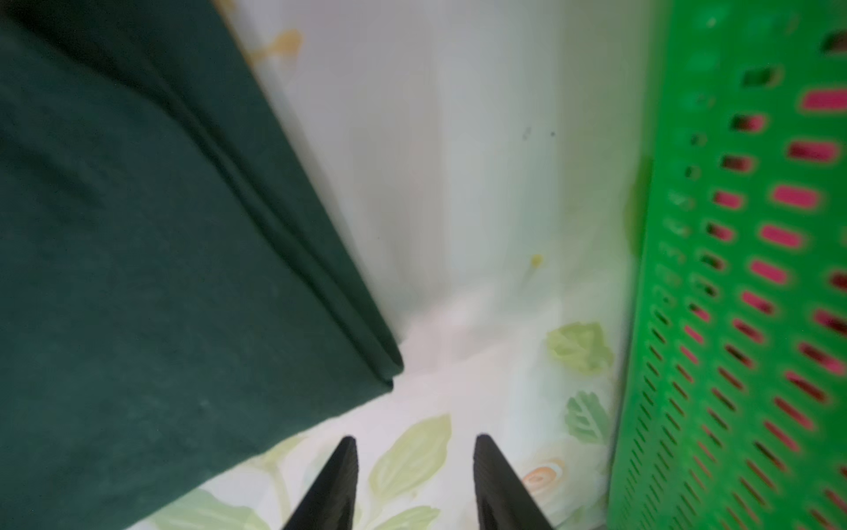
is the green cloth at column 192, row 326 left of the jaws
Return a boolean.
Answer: True
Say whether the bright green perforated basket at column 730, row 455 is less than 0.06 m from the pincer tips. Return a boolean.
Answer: False
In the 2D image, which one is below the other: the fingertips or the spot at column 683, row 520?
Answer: The spot at column 683, row 520
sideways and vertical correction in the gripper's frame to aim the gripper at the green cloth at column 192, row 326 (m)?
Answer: 0.064 left; 0.038 up
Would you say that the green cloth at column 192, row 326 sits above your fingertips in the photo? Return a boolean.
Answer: True
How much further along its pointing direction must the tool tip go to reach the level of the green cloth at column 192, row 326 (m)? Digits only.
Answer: 0.007
